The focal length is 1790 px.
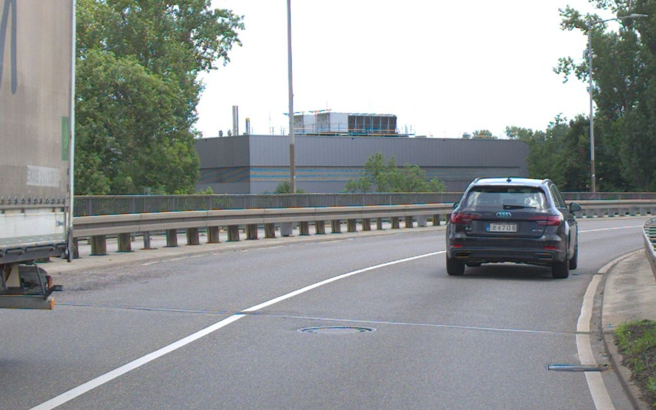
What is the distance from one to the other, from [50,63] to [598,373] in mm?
4866

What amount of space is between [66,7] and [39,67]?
94 cm

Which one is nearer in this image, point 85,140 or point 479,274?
point 85,140

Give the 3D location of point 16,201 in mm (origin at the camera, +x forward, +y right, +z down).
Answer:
(12036, -2087, -21)

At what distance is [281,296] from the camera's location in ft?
71.6

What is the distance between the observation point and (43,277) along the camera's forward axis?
1356cm

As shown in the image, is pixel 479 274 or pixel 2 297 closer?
pixel 2 297

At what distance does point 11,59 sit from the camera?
11967 millimetres

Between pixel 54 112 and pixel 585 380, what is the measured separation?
14.6 feet

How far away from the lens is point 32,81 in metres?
12.5

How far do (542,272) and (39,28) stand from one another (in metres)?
15.0

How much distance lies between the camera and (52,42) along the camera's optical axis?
1302cm

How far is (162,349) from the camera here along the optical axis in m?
15.8

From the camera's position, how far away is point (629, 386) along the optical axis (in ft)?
42.8

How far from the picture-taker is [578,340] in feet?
54.3

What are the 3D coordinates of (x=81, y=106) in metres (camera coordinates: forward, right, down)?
(13.89, -1.91, -0.75)

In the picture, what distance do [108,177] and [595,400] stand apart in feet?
15.6

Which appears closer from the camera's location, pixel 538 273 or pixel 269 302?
pixel 269 302

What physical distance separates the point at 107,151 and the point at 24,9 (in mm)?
2689

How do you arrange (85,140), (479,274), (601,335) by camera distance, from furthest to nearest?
(479,274), (601,335), (85,140)

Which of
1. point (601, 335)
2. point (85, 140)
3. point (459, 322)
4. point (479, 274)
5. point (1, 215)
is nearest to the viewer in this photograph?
point (1, 215)

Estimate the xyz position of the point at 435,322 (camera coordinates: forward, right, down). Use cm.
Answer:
(1853, 112, 121)

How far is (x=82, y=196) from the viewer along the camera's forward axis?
13959 millimetres
